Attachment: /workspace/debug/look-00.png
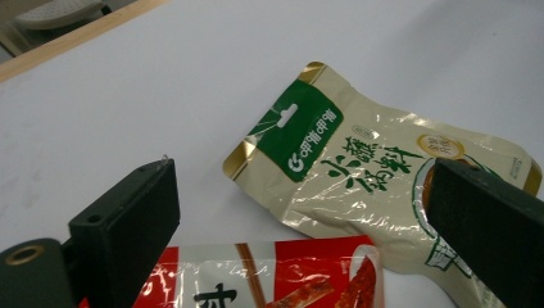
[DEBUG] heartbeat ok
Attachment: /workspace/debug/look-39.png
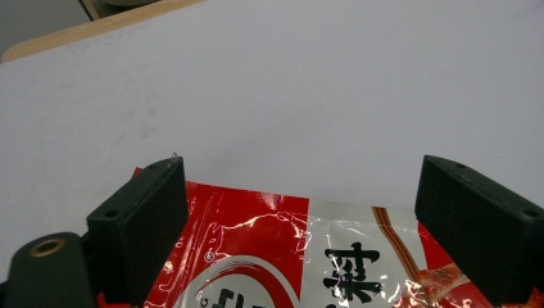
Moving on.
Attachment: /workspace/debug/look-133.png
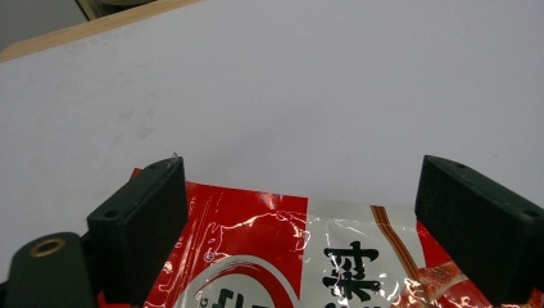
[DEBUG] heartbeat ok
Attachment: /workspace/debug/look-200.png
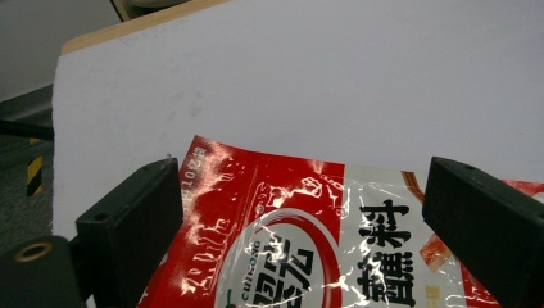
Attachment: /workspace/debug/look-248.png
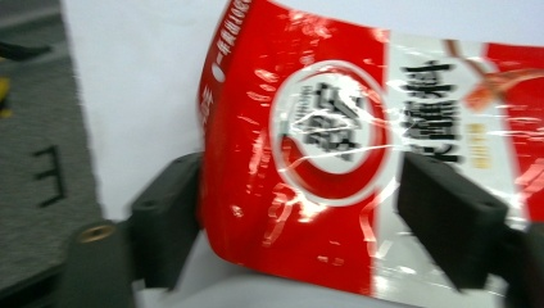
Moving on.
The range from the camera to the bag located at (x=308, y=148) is 6 inches.
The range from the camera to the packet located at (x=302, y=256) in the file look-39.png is 6 inches.
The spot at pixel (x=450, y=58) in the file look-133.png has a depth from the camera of 10 inches.
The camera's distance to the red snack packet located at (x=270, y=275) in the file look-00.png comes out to 6 inches.
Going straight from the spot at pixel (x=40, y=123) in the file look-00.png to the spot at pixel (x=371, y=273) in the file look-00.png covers 12 inches.
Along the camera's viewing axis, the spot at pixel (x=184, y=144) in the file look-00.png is 9 inches out.
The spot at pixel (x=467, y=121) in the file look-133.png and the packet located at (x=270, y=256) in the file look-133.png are 7 inches apart.
